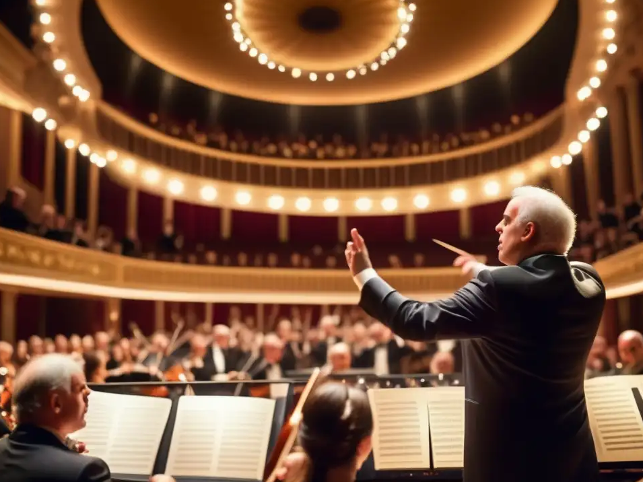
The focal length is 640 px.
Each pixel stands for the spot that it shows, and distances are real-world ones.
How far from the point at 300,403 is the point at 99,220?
1590cm

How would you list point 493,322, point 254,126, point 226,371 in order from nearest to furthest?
point 493,322 → point 226,371 → point 254,126

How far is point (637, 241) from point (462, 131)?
10032 millimetres

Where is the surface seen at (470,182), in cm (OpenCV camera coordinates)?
(406, -159, 1753)

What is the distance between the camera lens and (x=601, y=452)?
10.1 feet

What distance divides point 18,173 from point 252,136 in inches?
323

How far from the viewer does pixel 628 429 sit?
3.10 metres

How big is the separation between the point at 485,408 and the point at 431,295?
15.4 m

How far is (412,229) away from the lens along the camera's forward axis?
67.4 feet

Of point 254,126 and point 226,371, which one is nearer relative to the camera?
point 226,371

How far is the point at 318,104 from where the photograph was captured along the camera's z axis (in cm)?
1976

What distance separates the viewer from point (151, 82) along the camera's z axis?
17.7 meters

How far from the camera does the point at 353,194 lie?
18.9 m

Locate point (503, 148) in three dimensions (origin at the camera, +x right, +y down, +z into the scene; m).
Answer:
(5.02, -2.55, 17.75)

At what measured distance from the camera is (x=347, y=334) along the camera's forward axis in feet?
36.7

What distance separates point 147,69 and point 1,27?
653 centimetres

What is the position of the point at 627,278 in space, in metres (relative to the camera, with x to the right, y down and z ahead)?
(4.91, 0.60, 10.31)

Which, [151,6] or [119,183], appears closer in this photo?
[151,6]

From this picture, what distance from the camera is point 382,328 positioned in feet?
29.8

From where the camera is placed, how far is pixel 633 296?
42.6 feet

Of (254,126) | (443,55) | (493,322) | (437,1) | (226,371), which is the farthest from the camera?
(254,126)

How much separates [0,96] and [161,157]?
616 cm

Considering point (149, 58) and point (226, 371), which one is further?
point (149, 58)
